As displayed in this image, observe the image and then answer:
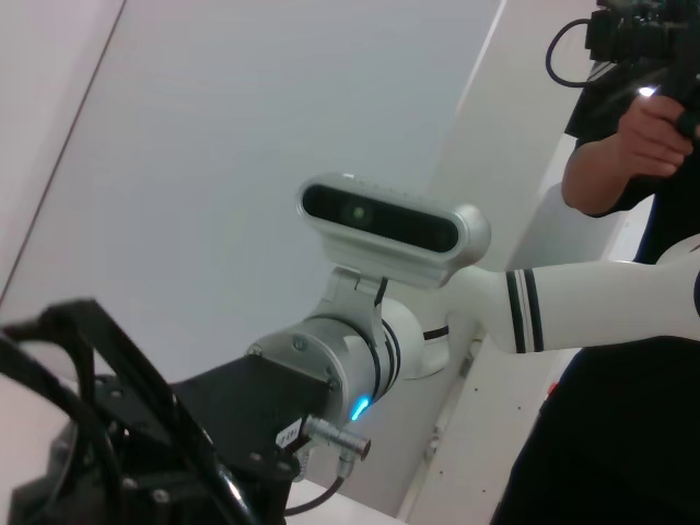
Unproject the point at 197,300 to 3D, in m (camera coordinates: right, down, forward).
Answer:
(-0.158, 0.038, 0.725)

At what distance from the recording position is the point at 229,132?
72.0cm

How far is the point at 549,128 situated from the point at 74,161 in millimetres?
1416

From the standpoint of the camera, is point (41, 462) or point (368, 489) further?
point (368, 489)

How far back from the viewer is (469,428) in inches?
70.52

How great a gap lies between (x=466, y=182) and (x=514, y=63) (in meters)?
0.33

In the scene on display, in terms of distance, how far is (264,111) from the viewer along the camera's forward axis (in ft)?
2.35

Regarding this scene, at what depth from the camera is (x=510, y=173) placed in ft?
5.73

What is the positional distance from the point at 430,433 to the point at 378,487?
0.20 m

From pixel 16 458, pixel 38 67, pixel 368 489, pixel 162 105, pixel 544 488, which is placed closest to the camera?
pixel 16 458

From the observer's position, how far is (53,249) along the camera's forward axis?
2.391 feet

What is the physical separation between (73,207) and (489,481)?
1390 mm

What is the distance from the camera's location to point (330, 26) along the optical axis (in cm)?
71.4

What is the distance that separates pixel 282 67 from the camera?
71.6 centimetres

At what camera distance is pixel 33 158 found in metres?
0.68

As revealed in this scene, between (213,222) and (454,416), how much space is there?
1.25 metres

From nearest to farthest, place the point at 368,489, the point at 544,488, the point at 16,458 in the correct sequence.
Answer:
the point at 16,458 < the point at 544,488 < the point at 368,489

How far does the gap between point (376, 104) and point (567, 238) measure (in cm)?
155.3

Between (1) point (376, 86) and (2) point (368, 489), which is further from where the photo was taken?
(2) point (368, 489)

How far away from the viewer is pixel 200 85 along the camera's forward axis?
720mm

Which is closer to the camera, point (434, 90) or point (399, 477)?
point (434, 90)

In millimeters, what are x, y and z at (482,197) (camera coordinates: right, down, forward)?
(351, -171, 1675)

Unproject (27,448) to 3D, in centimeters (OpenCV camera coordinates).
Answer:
(-25.4, 14.8, 54.2)
